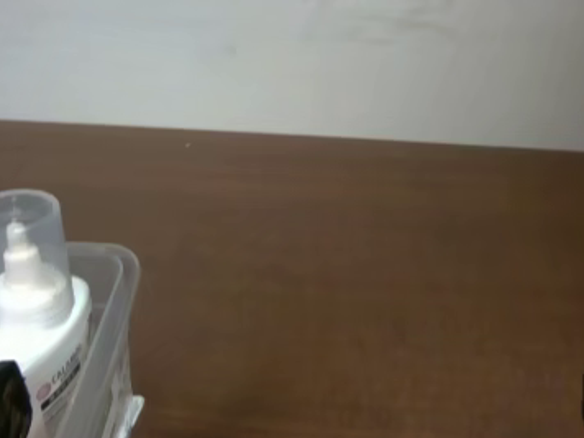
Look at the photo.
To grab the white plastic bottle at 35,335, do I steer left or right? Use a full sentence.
To line up with the white plastic bottle at 35,335, the gripper must shift left.
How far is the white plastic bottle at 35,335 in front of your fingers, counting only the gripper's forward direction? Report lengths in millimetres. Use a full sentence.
The axial distance from the jaws to the white plastic bottle at 35,335 is 83 millimeters.
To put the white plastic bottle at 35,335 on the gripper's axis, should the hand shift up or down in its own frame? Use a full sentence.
To aim directly at the white plastic bottle at 35,335, the end effector must shift, in its own frame, down.
